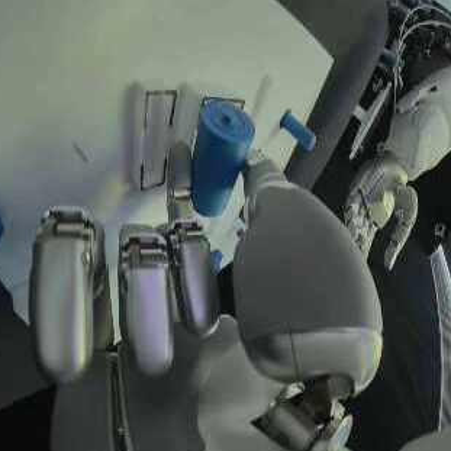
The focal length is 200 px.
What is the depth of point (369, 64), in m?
0.375
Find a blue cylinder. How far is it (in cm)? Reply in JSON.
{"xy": [302, 134], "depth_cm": 18.9}
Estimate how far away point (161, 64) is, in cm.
9.5
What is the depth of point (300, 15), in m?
0.136
